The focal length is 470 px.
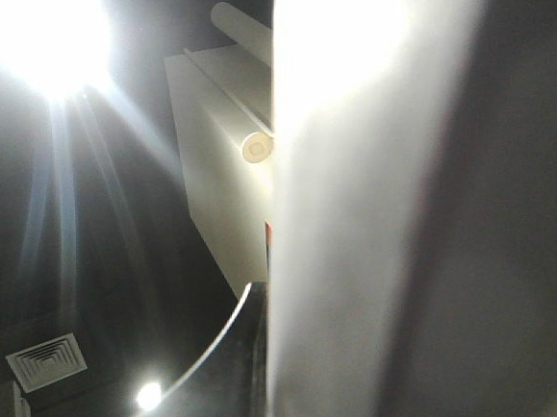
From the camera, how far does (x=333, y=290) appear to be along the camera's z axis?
6.5 centimetres

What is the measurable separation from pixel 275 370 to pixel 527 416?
0.036 metres

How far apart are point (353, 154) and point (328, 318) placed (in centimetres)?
2.4

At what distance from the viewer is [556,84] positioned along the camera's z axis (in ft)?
0.137

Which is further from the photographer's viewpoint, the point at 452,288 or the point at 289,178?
the point at 289,178

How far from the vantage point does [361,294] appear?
0.192ft

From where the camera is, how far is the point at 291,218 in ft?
0.241

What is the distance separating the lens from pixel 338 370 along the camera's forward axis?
6.7 cm

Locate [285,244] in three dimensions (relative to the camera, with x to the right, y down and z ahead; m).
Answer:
(0.001, 0.006, 0.076)

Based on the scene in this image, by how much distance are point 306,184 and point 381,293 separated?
0.019 m

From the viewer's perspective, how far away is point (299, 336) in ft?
0.243

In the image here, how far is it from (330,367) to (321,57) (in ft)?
0.139

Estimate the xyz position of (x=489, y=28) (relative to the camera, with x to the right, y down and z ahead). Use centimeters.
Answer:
(1.7, -1.5, 4.0)

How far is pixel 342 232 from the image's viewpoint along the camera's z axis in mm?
61

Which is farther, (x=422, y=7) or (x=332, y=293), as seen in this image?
(x=332, y=293)

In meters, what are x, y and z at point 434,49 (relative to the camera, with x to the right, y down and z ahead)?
(0.014, -0.015, 0.044)

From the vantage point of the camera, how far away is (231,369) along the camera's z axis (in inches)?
3.16

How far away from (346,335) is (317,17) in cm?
4.1

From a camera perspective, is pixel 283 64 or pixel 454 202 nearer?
pixel 454 202

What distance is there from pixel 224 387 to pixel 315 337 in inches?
0.68

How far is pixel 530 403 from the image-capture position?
2.46 inches
